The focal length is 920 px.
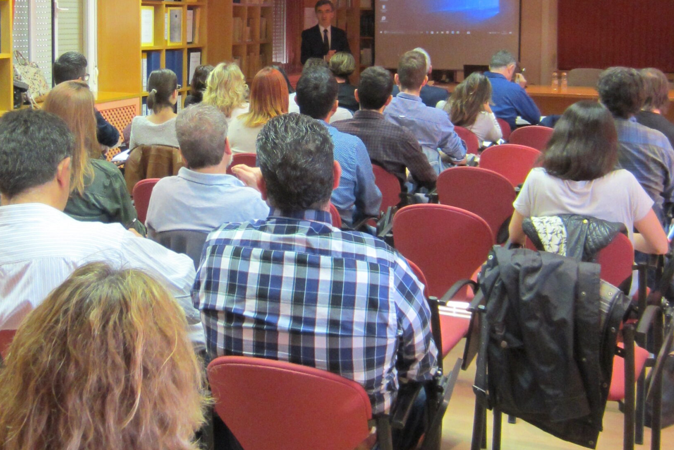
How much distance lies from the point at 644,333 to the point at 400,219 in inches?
47.1

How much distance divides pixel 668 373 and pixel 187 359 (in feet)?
9.60

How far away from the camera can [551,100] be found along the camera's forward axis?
34.9 feet

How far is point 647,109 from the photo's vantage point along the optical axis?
16.8 ft

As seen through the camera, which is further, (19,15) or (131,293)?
(19,15)

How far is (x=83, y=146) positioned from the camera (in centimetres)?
356

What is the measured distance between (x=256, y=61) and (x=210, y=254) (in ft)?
30.3

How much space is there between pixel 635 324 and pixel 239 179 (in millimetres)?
1433

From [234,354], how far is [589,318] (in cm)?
99

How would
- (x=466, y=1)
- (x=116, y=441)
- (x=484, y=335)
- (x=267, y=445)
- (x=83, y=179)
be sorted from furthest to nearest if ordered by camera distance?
(x=466, y=1) → (x=83, y=179) → (x=484, y=335) → (x=267, y=445) → (x=116, y=441)

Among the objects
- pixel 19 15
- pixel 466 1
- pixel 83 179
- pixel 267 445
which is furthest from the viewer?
pixel 466 1

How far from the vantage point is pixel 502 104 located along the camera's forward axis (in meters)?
7.40

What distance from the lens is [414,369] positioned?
2177mm

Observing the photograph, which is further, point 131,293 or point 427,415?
point 427,415

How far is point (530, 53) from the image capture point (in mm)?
13636

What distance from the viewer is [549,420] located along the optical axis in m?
2.68

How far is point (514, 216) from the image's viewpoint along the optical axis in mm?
3526

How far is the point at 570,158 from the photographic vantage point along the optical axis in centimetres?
337

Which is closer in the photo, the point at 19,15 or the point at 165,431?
the point at 165,431

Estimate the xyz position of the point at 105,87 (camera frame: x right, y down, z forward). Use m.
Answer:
(-2.27, -1.35, 8.95)

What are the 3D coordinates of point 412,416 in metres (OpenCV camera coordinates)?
(0.19, 0.48, 2.32)

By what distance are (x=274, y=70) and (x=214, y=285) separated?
9.72ft

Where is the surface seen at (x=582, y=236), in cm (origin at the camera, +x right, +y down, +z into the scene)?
(82, 4, 313)
